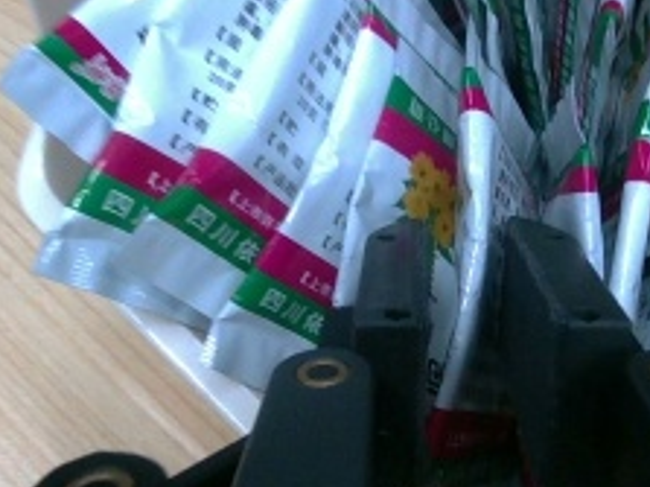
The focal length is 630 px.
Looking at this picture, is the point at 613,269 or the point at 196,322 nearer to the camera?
the point at 613,269

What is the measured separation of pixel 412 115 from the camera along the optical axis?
117 mm

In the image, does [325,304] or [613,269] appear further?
[325,304]

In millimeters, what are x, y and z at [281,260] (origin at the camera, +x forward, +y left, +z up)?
(109, 7, -3)

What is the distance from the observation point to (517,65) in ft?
0.367

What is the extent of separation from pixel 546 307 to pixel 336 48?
0.228 ft

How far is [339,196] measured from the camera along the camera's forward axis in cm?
11.2

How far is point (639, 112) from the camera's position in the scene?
9.8 cm

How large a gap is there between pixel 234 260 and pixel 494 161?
4.7 cm

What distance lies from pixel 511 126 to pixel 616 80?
2.2cm

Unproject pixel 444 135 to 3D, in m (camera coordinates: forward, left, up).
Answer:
(0.119, -0.023, 0.021)

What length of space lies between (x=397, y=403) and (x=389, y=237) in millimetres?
27

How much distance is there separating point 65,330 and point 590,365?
0.139 metres

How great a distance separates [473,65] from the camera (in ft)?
0.314

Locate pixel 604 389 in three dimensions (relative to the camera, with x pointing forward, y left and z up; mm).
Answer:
(67, -31, -16)

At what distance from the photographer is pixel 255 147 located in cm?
10.9

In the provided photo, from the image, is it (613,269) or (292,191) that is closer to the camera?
(613,269)

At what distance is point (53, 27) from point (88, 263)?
0.037m

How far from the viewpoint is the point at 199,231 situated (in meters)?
0.105

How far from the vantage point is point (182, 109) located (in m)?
0.108

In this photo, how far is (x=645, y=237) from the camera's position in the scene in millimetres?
94
